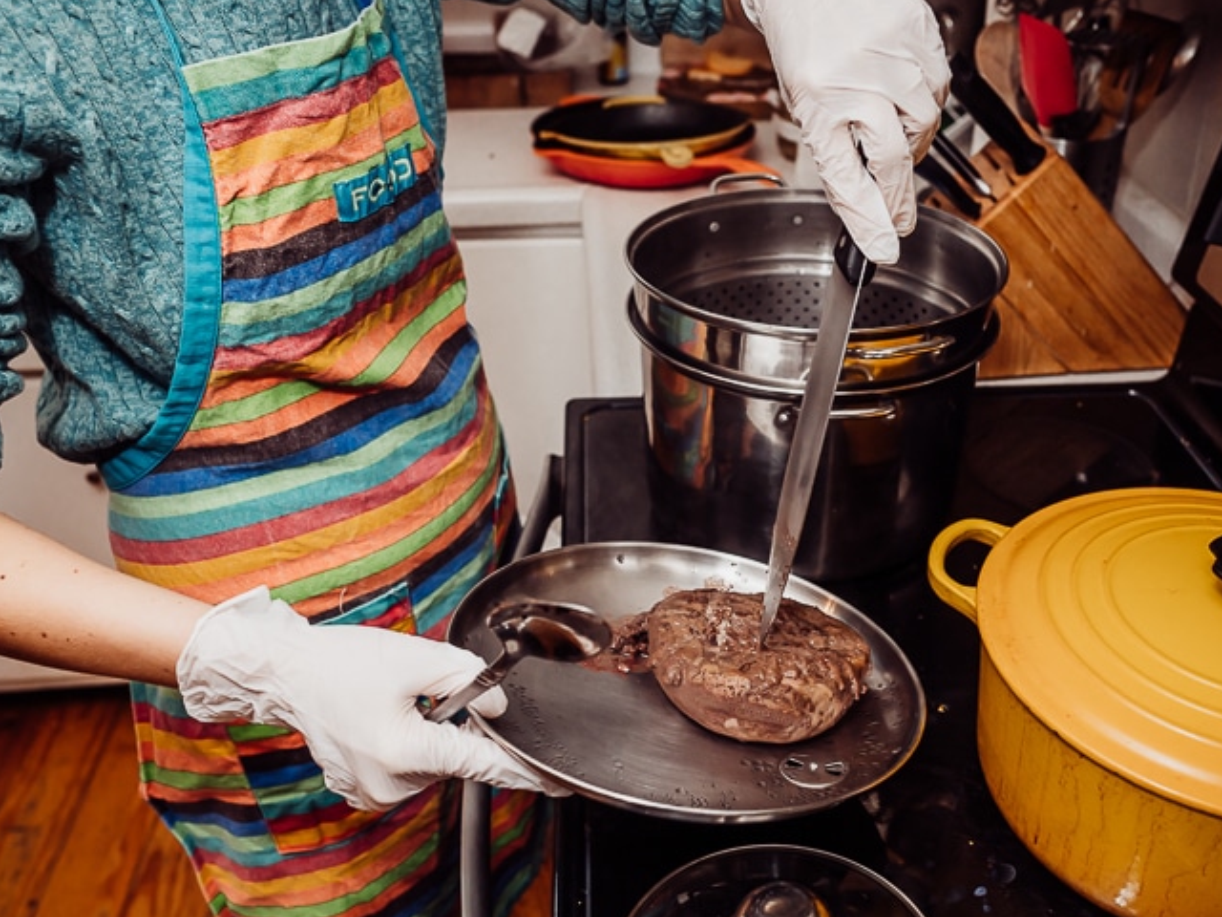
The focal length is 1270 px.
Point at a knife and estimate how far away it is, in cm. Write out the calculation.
Location: (814, 415)
Edge pixels: (760, 644), (848, 232)
Size in the image = sqrt((848 - 760)**2 + (644 - 232)**2) = 421 px
True size ~ 22.0 cm
Distance = focal length * true size / size in the image = 1270 * 22.0 / 421 = 66.4 cm
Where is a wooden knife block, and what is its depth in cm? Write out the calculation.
Location: (1070, 279)
Edge pixels: (986, 148), (1125, 369)
Size in the image = sqrt((1125 - 986)**2 + (369 - 148)**2) = 261 px
True size ~ 21.1 cm
Distance = focal length * true size / size in the image = 1270 * 21.1 / 261 = 102.7 cm
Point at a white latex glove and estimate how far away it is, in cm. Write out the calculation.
Location: (346, 700)
Edge pixels: (189, 639), (560, 788)
Size in the image = sqrt((560 - 189)**2 + (788 - 639)**2) = 400 px
True size ~ 21.4 cm
Distance = focal length * true size / size in the image = 1270 * 21.4 / 400 = 67.9 cm
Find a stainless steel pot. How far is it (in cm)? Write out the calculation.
Location: (758, 367)
Edge pixels: (674, 207), (930, 535)
Size in the image = sqrt((930 - 674)**2 + (535 - 207)**2) = 416 px
True size ~ 26.1 cm
Distance = focal length * true size / size in the image = 1270 * 26.1 / 416 = 79.7 cm
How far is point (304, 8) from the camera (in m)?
0.699
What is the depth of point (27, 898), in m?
1.467
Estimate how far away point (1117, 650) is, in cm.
55.7
